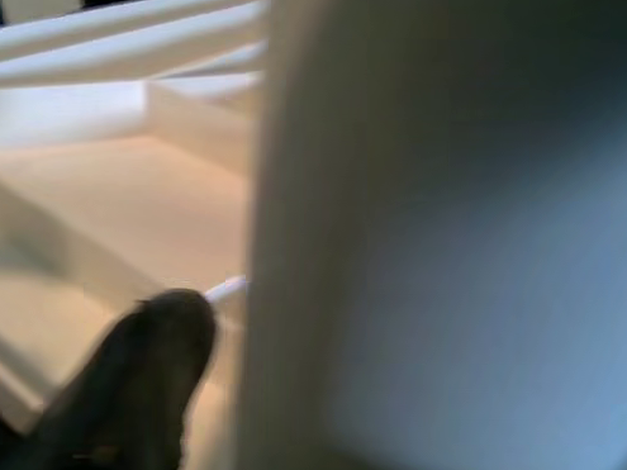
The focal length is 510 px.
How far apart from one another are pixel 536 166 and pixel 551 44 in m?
0.012

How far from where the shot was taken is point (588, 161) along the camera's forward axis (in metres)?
0.050

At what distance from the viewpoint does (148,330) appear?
0.077 m

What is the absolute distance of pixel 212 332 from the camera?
0.092 meters

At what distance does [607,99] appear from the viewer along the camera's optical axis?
4.9 cm

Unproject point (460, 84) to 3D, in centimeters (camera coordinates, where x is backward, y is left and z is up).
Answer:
(-5.4, -1.5, 1.5)

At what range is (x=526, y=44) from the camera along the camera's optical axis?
0.051 meters

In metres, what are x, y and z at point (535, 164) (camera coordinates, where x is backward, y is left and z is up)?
(-0.051, -0.022, 0.007)

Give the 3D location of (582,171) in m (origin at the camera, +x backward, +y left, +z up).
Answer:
(-0.051, -0.026, 0.006)

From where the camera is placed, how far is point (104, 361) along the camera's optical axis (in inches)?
2.70

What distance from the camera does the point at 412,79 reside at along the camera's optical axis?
0.186ft

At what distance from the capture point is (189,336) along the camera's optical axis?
0.084 metres

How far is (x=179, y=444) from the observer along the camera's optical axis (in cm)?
7.9
